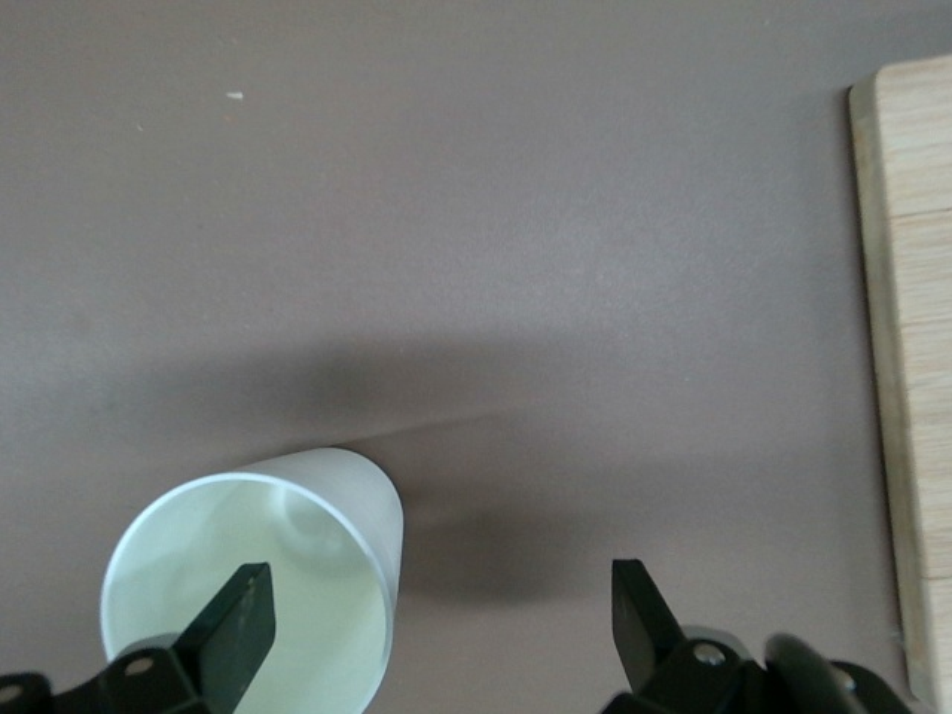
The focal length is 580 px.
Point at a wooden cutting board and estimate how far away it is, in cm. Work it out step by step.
Pixel: (900, 110)
Edges: (900, 64), (900, 604)
Size in pixels = 604 - 64 = 540 px
Actual size ≈ 19.8 cm
Distance from the camera = focal length · actual size / size in pixels = 580 · 19.8 / 540 = 21.3 cm
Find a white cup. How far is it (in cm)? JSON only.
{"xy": [206, 528], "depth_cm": 17.8}
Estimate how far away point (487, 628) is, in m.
0.226
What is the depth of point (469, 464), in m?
0.223
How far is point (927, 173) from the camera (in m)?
0.199
